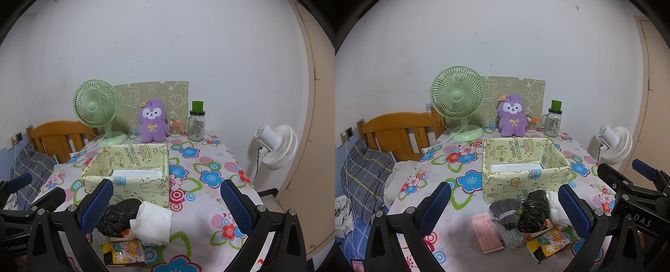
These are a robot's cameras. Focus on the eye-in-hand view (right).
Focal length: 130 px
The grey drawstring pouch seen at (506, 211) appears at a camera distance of 211 mm.
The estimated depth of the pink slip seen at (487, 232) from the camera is 208 mm.
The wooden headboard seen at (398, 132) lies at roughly 649 mm from the camera.
